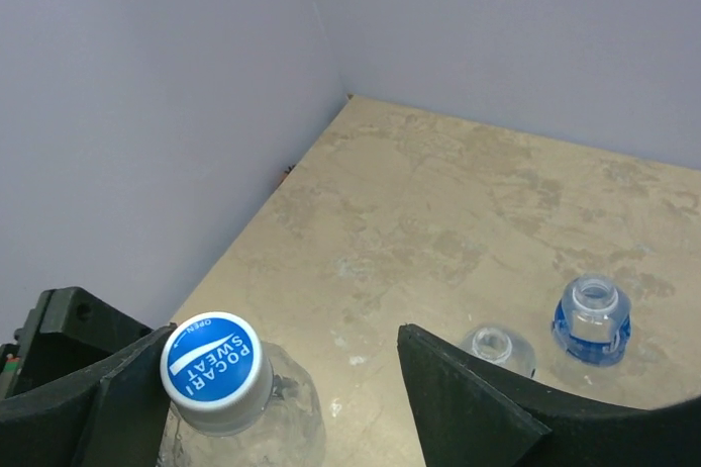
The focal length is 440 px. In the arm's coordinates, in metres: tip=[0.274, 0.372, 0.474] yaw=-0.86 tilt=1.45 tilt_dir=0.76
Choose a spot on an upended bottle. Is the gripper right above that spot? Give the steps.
Upended bottle: at (244, 422)
Going straight down, the gripper lands: below the image
Gap right in the image ≈ -0.013 m
Gap up in the image ≈ -0.027 m (as if seen from straight overhead; perspective puts the point's pixel above the landing spot)
Image right, in the arm's axes = (cos(yaw), sin(yaw)) = (cos(-0.86), sin(-0.86)) = (0.652, -0.758)
Image up, in the arm's axes = (-sin(yaw), cos(yaw)) = (0.758, 0.652)
Move = gap right × image right + gap up × image up = -0.013 × (0.652, -0.758) + (-0.027) × (0.758, 0.652) = (-0.029, -0.008) m
Goal = tip + move = (0.274, 0.372) + (-0.029, -0.008) = (0.245, 0.364) m
Distance to move = √((-0.029)² + (-0.008)²) = 0.030 m
Lined up (within 0.02 m)? 0.030 ≥ 0.02, so no
